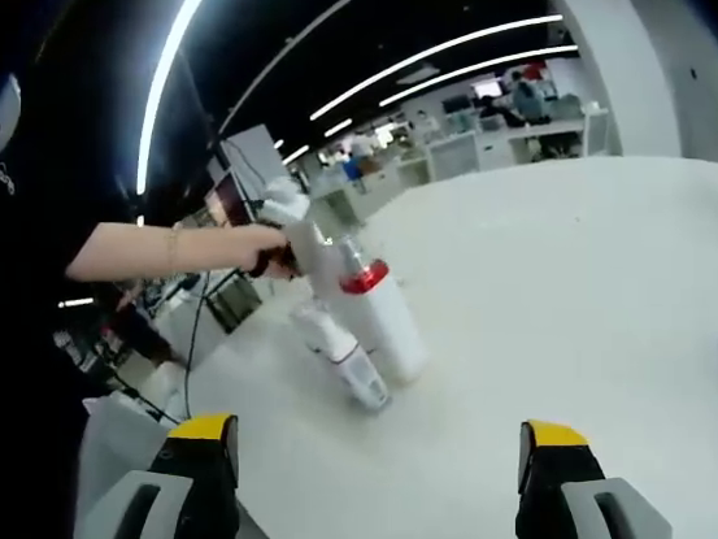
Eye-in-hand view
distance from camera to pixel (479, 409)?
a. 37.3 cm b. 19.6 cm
b
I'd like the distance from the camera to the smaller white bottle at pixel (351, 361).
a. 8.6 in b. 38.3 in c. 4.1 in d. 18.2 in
a
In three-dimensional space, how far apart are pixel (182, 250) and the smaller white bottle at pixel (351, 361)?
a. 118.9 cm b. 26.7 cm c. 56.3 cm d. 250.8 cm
b
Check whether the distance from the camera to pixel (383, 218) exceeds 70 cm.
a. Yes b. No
a
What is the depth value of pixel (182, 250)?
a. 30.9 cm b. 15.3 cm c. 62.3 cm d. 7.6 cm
a
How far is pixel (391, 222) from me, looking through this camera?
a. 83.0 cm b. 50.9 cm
a
